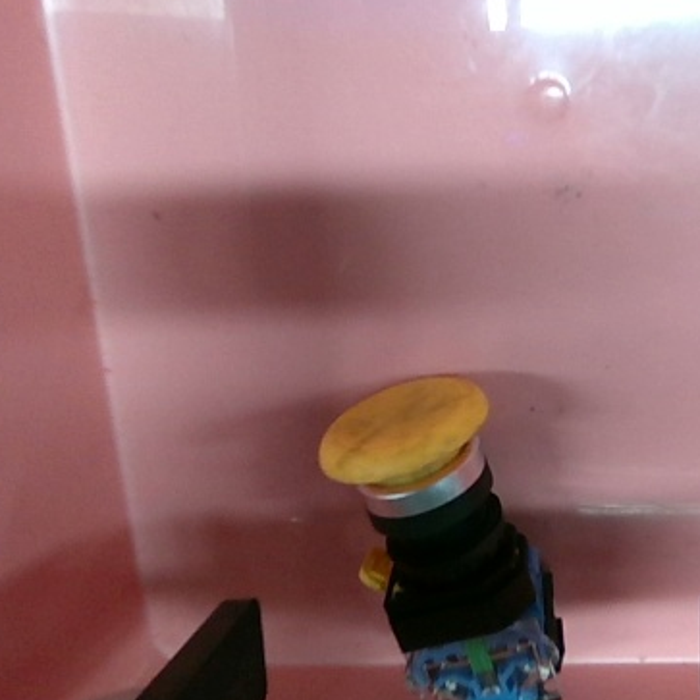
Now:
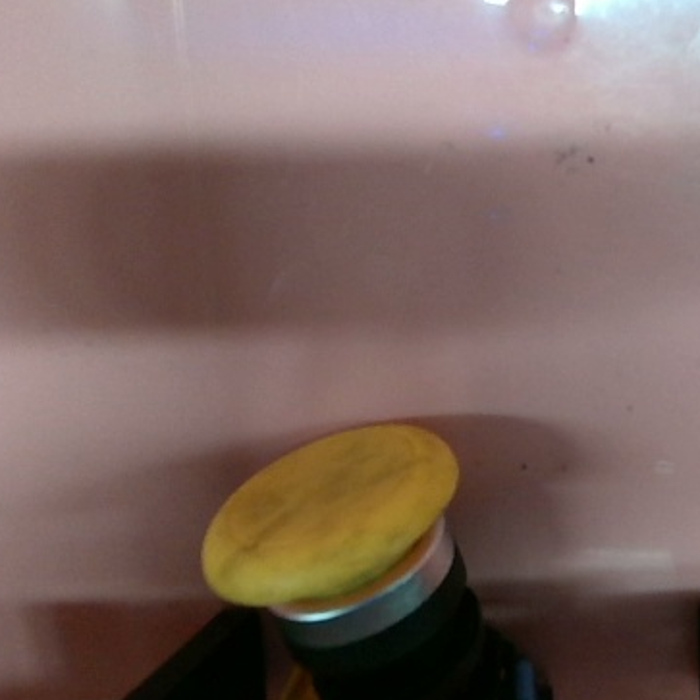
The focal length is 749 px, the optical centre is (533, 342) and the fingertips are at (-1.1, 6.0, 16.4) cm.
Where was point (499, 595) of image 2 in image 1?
[515, 502]
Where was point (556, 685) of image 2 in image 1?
[556, 572]
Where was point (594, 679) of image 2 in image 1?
[585, 569]
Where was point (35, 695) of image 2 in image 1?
[177, 579]
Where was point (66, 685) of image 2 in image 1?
[199, 572]
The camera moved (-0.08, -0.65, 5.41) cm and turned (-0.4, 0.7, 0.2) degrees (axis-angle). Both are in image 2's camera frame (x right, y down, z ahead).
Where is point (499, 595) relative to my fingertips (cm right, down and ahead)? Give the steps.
Same point in image 1: (515, 502)
Lens distortion: small
Corrected for the turn = (515, 502) rotated by (0.4, -0.7, -0.2) degrees = (506, 497)
Parallax in y = 497 - 595 = -98 px
Pixels from centre = 497 - 342 = 155 px
Depth = (focal length * move down - pixels from centre * move ahead) / parallax = (749 * (-0.65) - 155 * 5.41) / (-98) = (-486.85 - 838.55) / (-98) = -1325.4 / (-98) = 13.5 cm
Right of the camera = (x - centre x) * depth / focal length = (499 - 533) * 13.5 / 749 = -0.6 cm
Down from the camera = (y - centre y) * depth / focal length = (595 - 342) * 13.5 / 749 = 4.6 cm
Offset = (right, down, depth) - fingertips = (-0.6, 4.6, 13.5) - (-1.1, 6.0, 16.4) = (0.5, -1.4, -2.9) cm
Would the fingertips close on that exact spot? maybe
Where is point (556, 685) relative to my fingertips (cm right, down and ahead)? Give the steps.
Same point in image 1: (556, 572)
Lens distortion: small
Corrected for the turn = (556, 572) rotated by (0.4, -0.7, -0.2) degrees = (548, 566)
Parallax in y = 566 - 685 = -119 px
Pixels from centre = 566 - 342 = 224 px
Depth = (focal length * move down - pixels from centre * move ahead) / parallax = (749 * (-0.65) - 224 * 5.41) / (-119) = (-486.85 - 1211.84) / (-119) = -1698.69 / (-119) = 14.3 cm
Right of the camera = (x - centre x) * depth / focal length = (556 - 533) * 14.3 / 749 = 0.4 cm
Down from the camera = (y - centre y) * depth / focal length = (685 - 342) * 14.3 / 749 = 6.5 cm
Offset = (right, down, depth) - fingertips = (0.4, 6.5, 14.3) - (-1.1, 6.0, 16.4) = (1.5, 0.5, -2.1) cm
Would the fingertips close on that exact spot? yes
